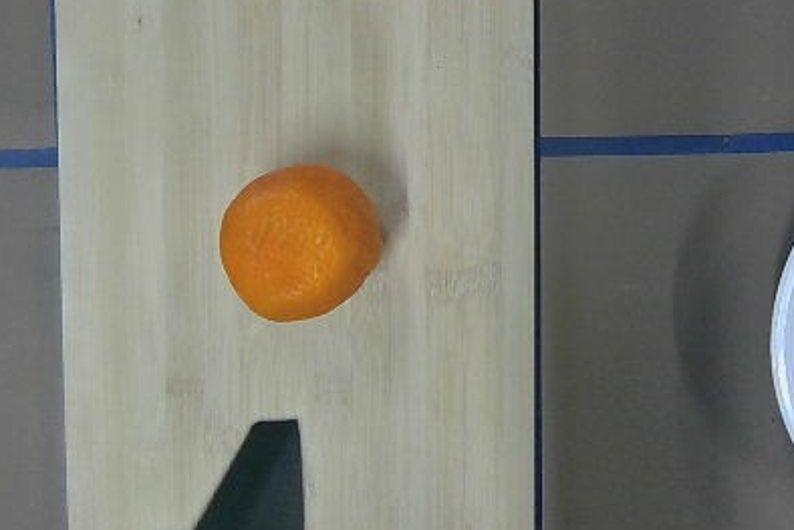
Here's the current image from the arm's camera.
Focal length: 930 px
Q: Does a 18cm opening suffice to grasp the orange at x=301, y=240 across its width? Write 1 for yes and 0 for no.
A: 1
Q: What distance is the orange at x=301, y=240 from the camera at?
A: 16.5in
